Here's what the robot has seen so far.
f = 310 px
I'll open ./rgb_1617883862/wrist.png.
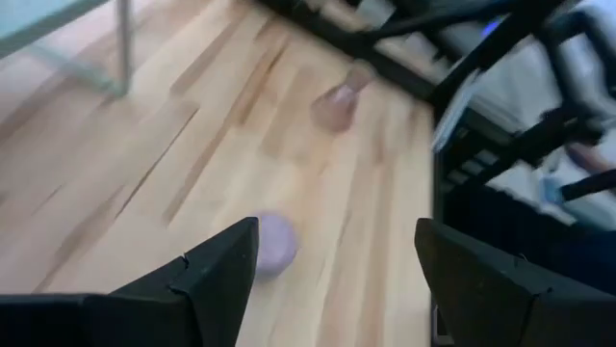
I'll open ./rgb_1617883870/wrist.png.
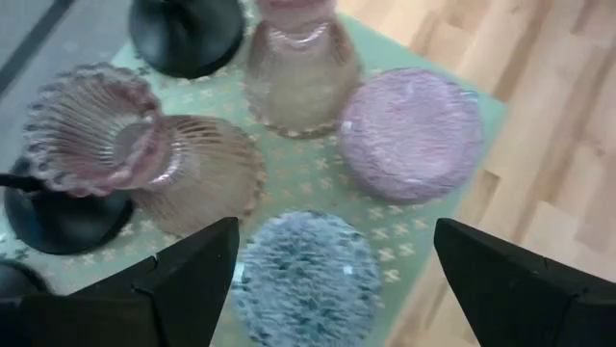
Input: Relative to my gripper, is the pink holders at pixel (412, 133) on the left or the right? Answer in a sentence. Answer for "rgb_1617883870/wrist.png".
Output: It's right for the pink holders at pixel (412, 133).
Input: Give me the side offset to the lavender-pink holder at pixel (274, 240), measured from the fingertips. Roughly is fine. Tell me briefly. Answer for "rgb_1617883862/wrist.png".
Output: Roughly 0.05 meters left for the lavender-pink holder at pixel (274, 240).
